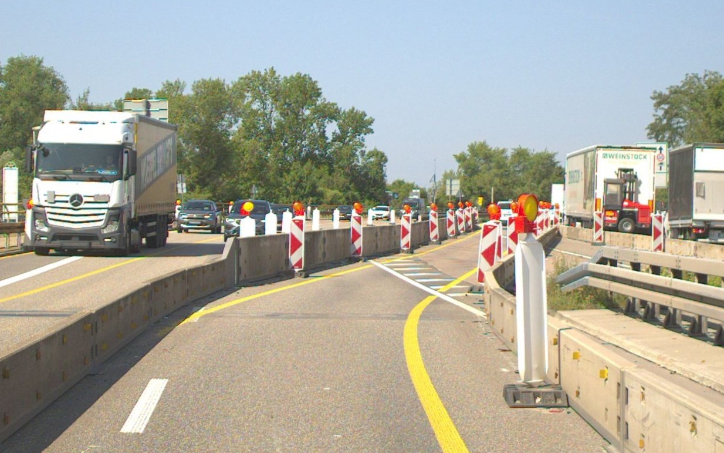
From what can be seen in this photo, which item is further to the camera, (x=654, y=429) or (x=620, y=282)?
(x=620, y=282)

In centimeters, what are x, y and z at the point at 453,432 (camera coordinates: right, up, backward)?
(59, -133, -1305)

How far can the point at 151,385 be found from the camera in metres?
16.1

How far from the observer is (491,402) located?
49.2 ft

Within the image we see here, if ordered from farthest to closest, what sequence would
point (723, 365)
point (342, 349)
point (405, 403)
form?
1. point (342, 349)
2. point (723, 365)
3. point (405, 403)

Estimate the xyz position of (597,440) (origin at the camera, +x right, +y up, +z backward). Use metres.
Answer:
(1.48, -1.33, -12.66)

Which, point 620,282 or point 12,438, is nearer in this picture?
point 12,438

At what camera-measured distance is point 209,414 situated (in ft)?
45.9

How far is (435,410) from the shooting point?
47.2ft

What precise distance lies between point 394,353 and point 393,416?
228 inches

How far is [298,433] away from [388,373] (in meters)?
4.57

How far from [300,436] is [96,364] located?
12.6 feet

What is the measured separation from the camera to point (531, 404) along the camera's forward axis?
1466 centimetres

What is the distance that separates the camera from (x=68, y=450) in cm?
1201

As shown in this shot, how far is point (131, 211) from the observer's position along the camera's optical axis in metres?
53.7

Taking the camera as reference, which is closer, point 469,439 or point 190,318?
point 469,439

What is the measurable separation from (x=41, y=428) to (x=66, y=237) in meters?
41.0

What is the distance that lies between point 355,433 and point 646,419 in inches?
87.9

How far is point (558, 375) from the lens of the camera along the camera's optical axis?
15.1 metres

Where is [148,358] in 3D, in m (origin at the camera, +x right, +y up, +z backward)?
(-2.00, -1.22, -18.78)

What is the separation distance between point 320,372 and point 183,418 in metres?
3.88

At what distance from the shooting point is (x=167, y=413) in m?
14.1

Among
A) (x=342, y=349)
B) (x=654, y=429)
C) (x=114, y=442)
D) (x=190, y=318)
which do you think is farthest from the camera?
(x=190, y=318)
